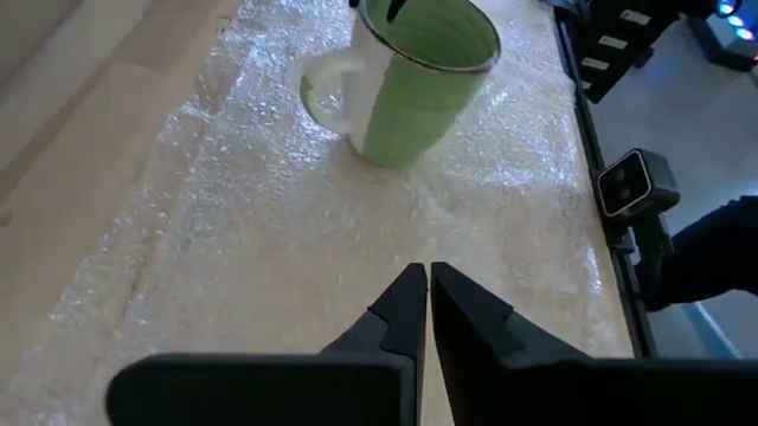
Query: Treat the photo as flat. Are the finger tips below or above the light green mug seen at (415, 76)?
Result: Below
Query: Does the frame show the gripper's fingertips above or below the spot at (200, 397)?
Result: Above
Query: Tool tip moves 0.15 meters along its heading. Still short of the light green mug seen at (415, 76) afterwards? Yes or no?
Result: No
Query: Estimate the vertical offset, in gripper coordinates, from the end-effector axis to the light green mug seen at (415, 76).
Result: Up 0.057 meters
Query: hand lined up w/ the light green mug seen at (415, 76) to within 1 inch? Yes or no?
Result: No
